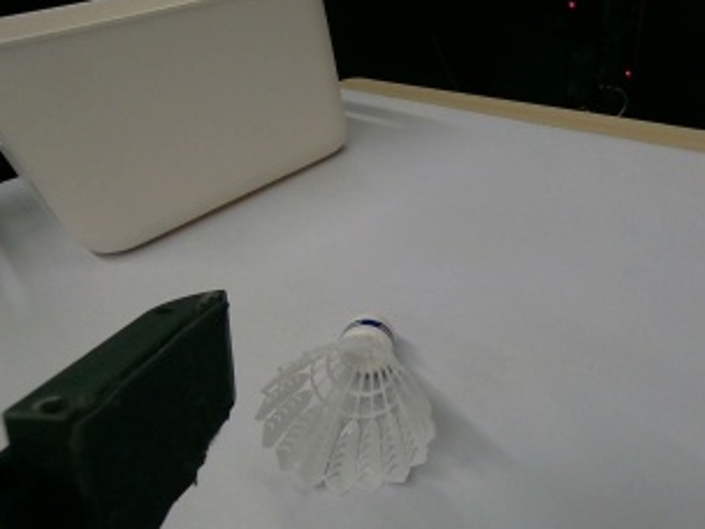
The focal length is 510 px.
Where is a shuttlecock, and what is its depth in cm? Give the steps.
Pixel: (349, 409)
Endpoints: (281, 465), (416, 376)
Size in pixels = √((416 − 281)² + (465 − 376)²) = 162 px
Real size ≈ 7.1 cm
Depth = focal length × real size ÷ size in pixels = 510 × 7.1 ÷ 162 = 22.4 cm
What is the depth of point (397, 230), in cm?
35.4
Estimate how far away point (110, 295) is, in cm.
33.2
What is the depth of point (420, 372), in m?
0.245
